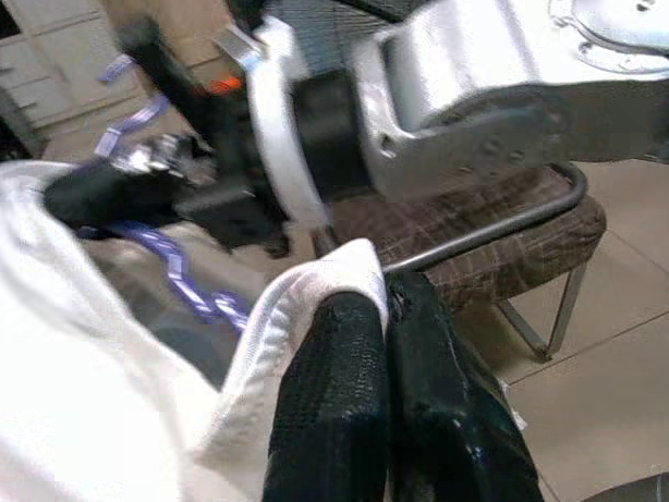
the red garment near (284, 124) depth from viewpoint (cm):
Not found.
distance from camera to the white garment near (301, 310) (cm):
8.8
